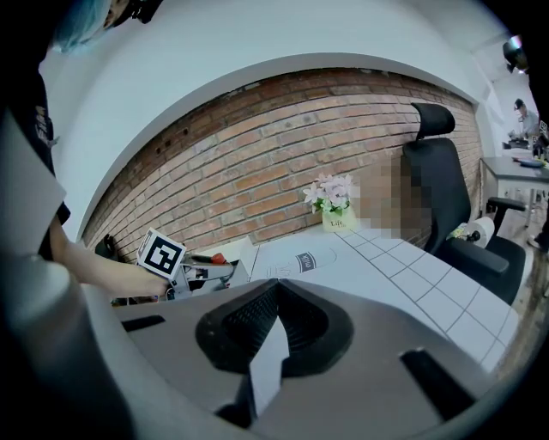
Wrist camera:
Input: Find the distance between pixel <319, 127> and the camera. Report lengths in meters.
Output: 0.468 meters
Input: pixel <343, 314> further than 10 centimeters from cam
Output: no
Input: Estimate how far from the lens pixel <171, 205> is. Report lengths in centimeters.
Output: 55.5 centimeters
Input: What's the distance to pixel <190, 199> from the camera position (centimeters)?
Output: 54.7 centimeters
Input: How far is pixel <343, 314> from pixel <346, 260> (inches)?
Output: 10.6 inches
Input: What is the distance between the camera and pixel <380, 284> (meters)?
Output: 0.183 meters
